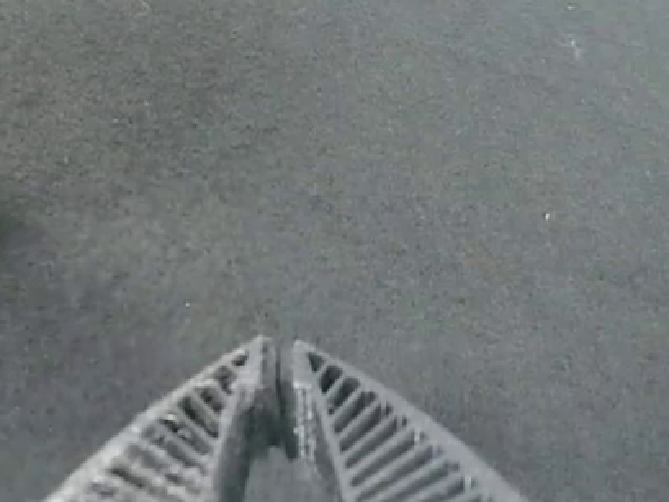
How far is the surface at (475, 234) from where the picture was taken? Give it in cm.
Looks like 21.7 cm.
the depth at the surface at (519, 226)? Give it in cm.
22.0 cm from the camera.
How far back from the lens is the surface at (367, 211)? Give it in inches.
About 8.6 in.
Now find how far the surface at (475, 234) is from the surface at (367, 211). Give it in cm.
Close to 3.2 cm.
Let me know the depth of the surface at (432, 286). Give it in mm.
206 mm or so.
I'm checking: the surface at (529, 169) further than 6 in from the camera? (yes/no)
yes
